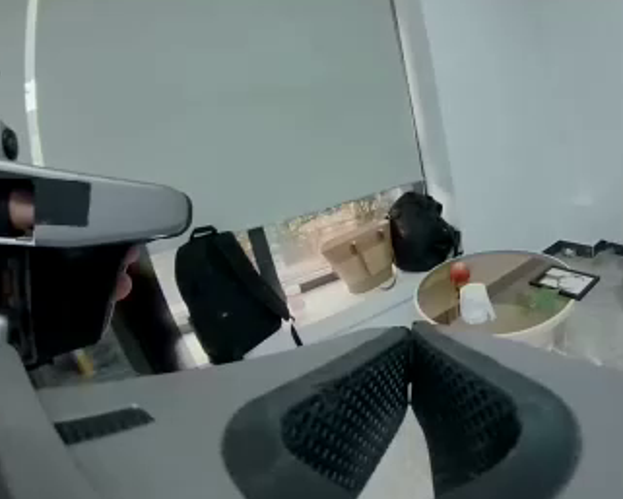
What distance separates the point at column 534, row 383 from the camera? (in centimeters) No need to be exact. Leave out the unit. 6
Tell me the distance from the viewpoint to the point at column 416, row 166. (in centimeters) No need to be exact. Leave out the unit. 150
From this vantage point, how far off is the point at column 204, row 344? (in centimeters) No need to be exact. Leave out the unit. 120
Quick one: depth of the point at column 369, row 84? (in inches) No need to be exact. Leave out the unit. 52
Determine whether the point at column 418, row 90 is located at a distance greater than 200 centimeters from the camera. No.
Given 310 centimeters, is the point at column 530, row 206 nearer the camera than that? Yes.
